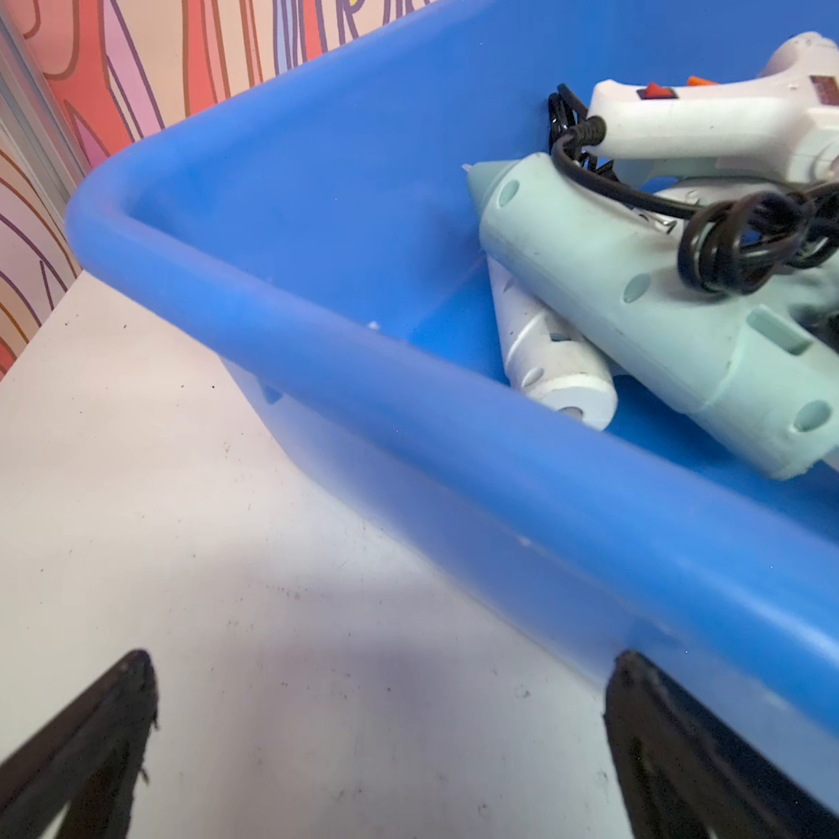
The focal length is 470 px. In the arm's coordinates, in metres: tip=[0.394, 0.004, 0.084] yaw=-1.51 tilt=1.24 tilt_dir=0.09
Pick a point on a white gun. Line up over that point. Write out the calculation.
White gun: at (723, 123)
Spot straight below the gripper: (403, 753)
Offset right in the picture ≈ 0.144 m
Offset up in the picture ≈ 0.181 m
Picture right, in the arm's axes = (cos(yaw), sin(yaw)) = (cos(-1.51), sin(-1.51)) = (0.061, -0.998)
Picture up, in the arm's axes = (-sin(yaw), cos(yaw)) = (0.998, 0.061)
Move = offset right × picture right + offset up × picture up = 0.144 × (0.061, -0.998) + 0.181 × (0.998, 0.061) = (0.189, -0.133) m
Target = tip + move = (0.394, 0.004) + (0.189, -0.133) = (0.583, -0.129) m
Length of the move = √(0.189² + (-0.133)²) = 0.231 m
Lined up before moving (within 0.02 m)? 0.231 ≥ 0.02, so no
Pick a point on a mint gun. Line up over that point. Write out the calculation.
Mint gun: at (649, 306)
Spot straight below the gripper: (403, 753)
Offset right in the picture ≈ 0.090 m
Offset up in the picture ≈ 0.100 m
Picture right, in the arm's axes = (cos(yaw), sin(yaw)) = (cos(-1.51), sin(-1.51)) = (0.061, -0.998)
Picture up, in the arm's axes = (-sin(yaw), cos(yaw)) = (0.998, 0.061)
Move = offset right × picture right + offset up × picture up = 0.090 × (0.061, -0.998) + 0.100 × (0.998, 0.061) = (0.105, -0.084) m
Target = tip + move = (0.394, 0.004) + (0.105, -0.084) = (0.499, -0.080) m
Length of the move = √(0.105² + (-0.084)²) = 0.134 m
Lined up before moving (within 0.02 m)? 0.134 ≥ 0.02, so no
